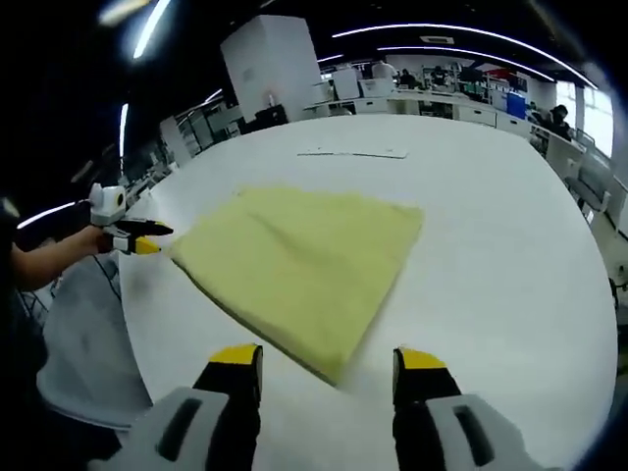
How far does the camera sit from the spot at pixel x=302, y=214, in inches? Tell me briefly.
From where the picture was taken, the spot at pixel x=302, y=214 is about 11.7 inches away.
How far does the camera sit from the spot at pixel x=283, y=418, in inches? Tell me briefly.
From where the picture was taken, the spot at pixel x=283, y=418 is about 4.6 inches away.
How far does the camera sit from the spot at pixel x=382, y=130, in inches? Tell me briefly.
From where the picture was taken, the spot at pixel x=382, y=130 is about 23.2 inches away.
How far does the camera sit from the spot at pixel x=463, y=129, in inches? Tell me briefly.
From where the picture was taken, the spot at pixel x=463, y=129 is about 20.9 inches away.
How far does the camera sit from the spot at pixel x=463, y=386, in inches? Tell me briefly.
From where the picture was taken, the spot at pixel x=463, y=386 is about 4.1 inches away.
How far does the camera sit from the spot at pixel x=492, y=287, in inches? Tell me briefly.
From where the picture was taken, the spot at pixel x=492, y=287 is about 6.0 inches away.
